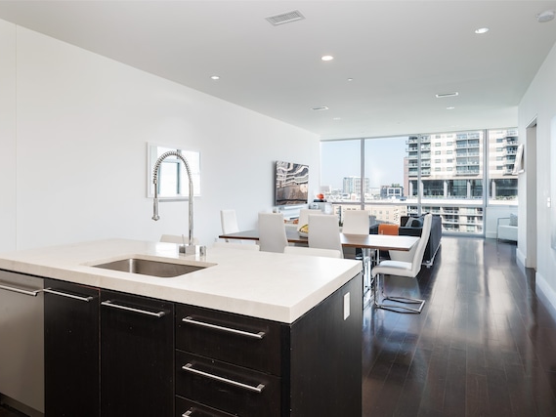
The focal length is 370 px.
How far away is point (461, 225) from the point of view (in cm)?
1058

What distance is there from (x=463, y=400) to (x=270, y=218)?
2716 millimetres

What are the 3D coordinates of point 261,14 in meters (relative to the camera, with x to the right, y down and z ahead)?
(-0.15, -1.75, 3.36)

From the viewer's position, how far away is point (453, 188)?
35.0 feet

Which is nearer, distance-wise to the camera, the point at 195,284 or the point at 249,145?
the point at 195,284

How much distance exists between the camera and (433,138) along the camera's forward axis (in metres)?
10.8

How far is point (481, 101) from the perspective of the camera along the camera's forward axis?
22.4 ft

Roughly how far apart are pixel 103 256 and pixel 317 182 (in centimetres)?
923

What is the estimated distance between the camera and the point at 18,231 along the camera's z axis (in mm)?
3538

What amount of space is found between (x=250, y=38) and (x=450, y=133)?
8426 millimetres

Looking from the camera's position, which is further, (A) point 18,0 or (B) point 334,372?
(A) point 18,0

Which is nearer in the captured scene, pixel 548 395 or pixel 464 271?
pixel 548 395

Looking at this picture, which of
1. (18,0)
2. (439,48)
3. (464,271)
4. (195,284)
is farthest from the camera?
(464,271)

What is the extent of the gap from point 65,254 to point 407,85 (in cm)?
522

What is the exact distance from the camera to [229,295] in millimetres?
1350

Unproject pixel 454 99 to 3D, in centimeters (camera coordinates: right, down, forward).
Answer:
(309, -191, 664)

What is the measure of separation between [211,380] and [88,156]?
11.9ft

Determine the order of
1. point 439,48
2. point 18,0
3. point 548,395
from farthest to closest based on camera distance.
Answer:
point 439,48, point 18,0, point 548,395

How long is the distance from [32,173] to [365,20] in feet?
11.6

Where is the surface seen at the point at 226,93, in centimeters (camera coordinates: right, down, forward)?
(-85, -188, 609)

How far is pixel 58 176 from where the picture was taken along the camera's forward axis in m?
3.86

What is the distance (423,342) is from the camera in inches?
126

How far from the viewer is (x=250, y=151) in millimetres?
7455
